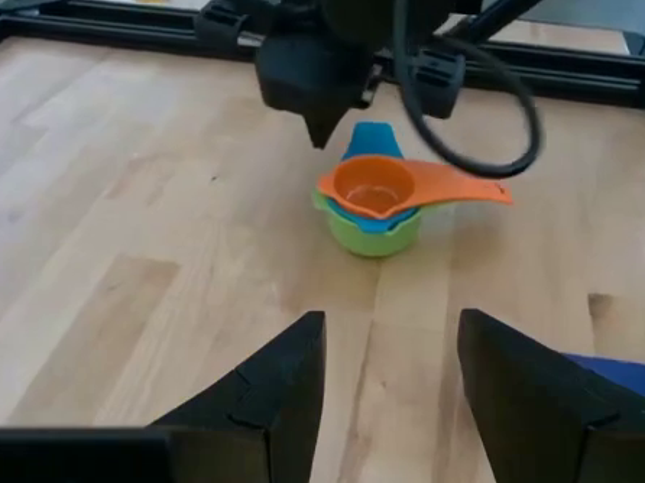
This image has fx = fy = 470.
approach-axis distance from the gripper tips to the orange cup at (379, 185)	22 cm
